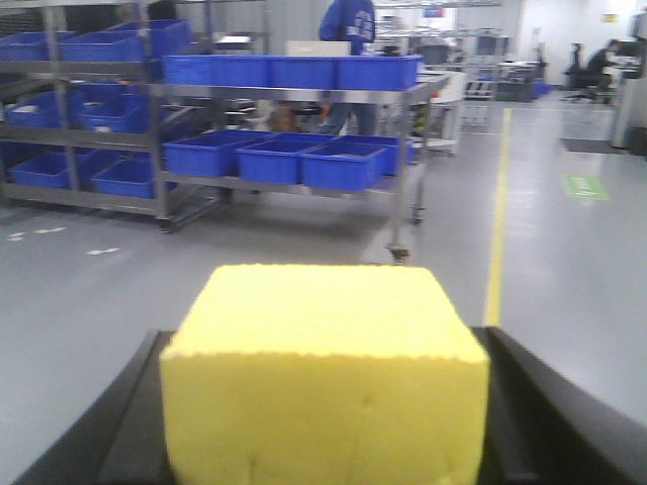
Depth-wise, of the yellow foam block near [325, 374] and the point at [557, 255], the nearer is the yellow foam block near [325, 374].
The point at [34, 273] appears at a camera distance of 2.5 metres.
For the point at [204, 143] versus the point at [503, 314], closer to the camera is the point at [503, 314].
